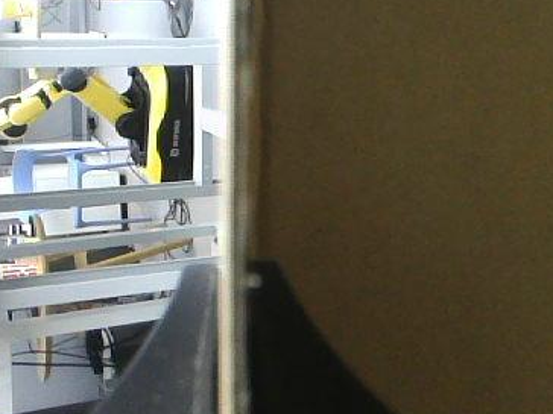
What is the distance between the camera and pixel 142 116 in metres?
3.40

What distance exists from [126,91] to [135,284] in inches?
67.82

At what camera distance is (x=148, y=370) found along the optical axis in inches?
3.45

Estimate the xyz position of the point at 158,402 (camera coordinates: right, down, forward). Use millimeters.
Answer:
(-12, 20, 81)

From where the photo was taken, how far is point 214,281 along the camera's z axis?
0.361 ft

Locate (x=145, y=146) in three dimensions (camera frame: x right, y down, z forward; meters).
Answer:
(-0.600, -0.276, 3.392)

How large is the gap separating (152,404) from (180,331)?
1.6cm

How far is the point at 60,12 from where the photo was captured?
538.1cm

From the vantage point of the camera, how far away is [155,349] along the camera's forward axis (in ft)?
0.30

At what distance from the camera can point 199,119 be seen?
2909mm

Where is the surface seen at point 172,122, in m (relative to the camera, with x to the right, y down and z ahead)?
(-0.459, -0.374, 3.276)

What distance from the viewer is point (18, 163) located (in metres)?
4.91

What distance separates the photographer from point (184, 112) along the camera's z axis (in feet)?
10.41

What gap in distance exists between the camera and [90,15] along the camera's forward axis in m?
5.40
